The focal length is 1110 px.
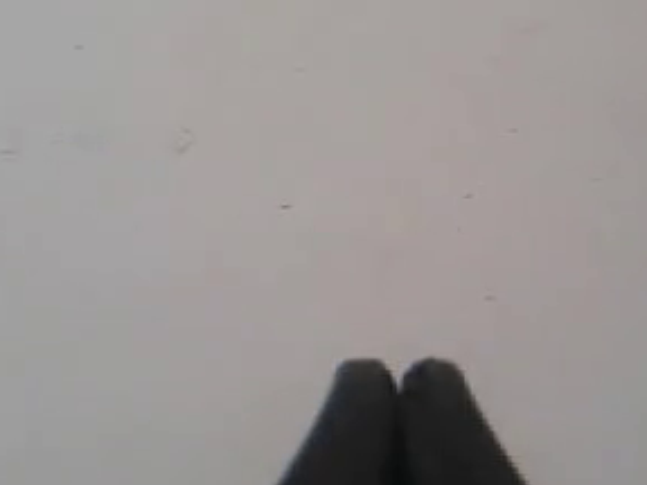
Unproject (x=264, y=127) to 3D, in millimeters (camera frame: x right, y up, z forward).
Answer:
(-26, 51, 493)

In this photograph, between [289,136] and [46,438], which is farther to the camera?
[289,136]

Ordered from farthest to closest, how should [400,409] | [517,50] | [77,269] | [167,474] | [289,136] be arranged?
[517,50] → [289,136] → [77,269] → [167,474] → [400,409]

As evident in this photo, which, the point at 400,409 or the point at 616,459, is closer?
the point at 400,409

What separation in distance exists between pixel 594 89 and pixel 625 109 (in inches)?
0.77

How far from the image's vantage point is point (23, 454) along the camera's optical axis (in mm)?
367

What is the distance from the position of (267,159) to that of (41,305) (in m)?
0.118

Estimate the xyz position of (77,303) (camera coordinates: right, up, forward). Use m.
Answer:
(-0.089, -0.022, 0.412)

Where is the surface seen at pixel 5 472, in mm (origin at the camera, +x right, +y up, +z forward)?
(-99, -71, 362)

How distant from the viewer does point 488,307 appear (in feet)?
1.415

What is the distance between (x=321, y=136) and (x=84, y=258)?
0.123 metres

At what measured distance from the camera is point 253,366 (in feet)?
1.314

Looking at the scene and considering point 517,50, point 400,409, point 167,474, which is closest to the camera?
point 400,409

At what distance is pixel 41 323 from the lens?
40.5 centimetres

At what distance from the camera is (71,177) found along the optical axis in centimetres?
45.9

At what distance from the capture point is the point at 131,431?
14.82 inches

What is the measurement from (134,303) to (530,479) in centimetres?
15.5

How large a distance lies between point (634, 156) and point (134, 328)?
0.246m

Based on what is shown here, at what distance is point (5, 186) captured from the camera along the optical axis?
45.1 cm

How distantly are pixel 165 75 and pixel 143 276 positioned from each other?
124 mm

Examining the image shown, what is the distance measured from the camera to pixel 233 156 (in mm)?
478

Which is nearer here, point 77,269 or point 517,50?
point 77,269

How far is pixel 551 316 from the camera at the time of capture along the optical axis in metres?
0.432
